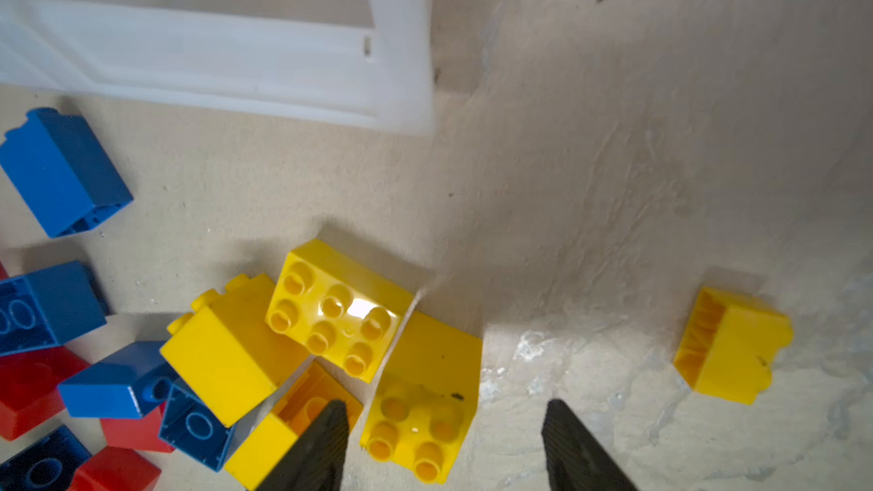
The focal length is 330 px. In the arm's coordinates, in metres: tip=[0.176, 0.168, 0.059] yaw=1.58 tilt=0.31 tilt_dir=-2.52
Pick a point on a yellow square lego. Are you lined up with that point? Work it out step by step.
Yellow square lego: pixel (423, 404)
Going straight down, the gripper lands at: (447, 403)
Gap right in the picture ≈ -0.008 m
Gap up in the picture ≈ -0.001 m
Picture right, in the arm's axes = (cos(yaw), sin(yaw)) = (cos(1.58), sin(1.58)) = (-0.009, 1.000)
Picture up, in the arm's axes = (-sin(yaw), cos(yaw)) = (-1.000, -0.009)
Move = gap right * picture right + gap up * picture up = -0.008 * (-0.009, 1.000) + (-0.001) * (-1.000, -0.009) = (0.001, -0.008) m
Goal = tip + move = (0.176, 0.168) + (0.001, -0.008) = (0.177, 0.160) m
Length of the move = sqrt(0.001^2 + (-0.008)^2) = 0.008 m
Lined up (within 0.02 m)? 0.008 < 0.02, so yes
